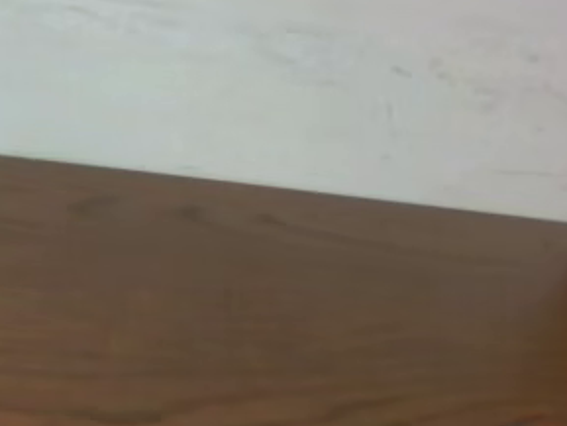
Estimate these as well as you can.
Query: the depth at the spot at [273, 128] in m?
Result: 0.607 m.
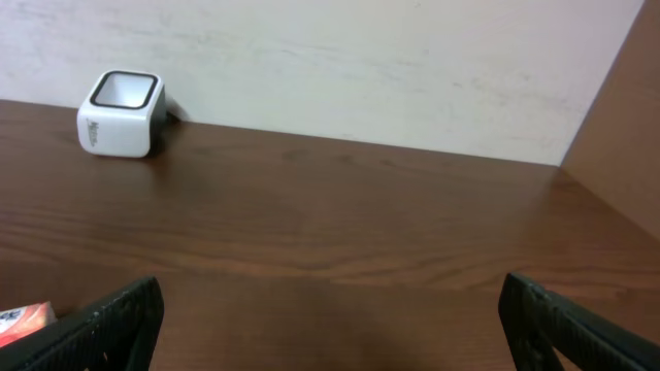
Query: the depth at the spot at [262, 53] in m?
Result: 0.529 m.
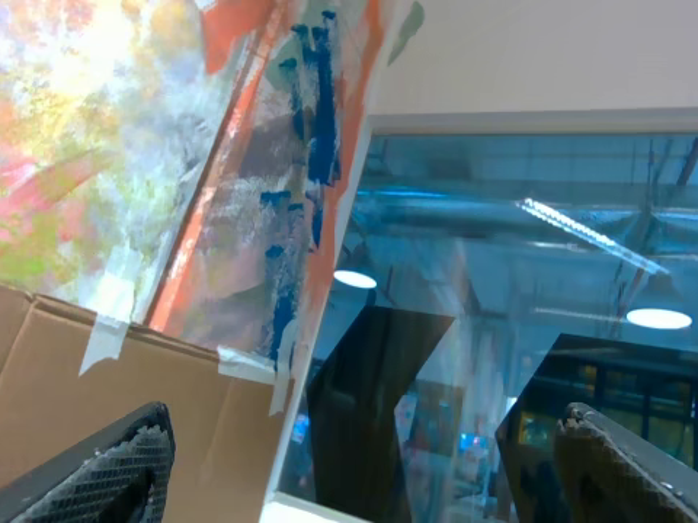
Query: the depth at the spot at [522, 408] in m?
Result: 0.872 m.
